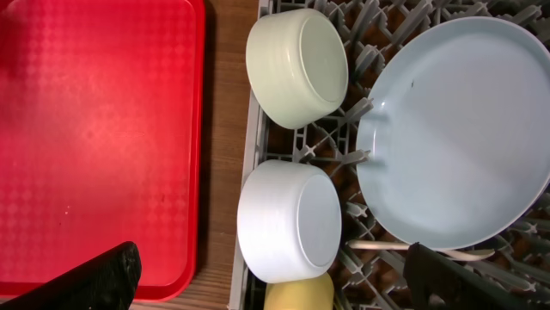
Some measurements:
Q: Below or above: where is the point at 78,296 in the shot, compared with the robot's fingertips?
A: In the shot, the point at 78,296 is below the robot's fingertips.
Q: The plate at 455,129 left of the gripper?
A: No
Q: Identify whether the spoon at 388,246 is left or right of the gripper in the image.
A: From what I can see, right.
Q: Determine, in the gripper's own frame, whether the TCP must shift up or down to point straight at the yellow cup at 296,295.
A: Move down.
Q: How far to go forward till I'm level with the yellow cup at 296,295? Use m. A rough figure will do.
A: The yellow cup at 296,295 is 0.11 metres ahead.
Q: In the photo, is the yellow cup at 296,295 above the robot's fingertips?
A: No.
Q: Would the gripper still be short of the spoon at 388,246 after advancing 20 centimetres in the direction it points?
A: No
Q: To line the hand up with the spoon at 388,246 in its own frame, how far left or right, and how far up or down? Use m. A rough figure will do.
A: It's 0.13 metres to the right and 0.15 metres down.
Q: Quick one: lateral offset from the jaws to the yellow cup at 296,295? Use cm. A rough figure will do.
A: Just about 2 centimetres to the right.
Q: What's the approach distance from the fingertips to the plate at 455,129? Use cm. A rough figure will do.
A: Close to 15 centimetres.
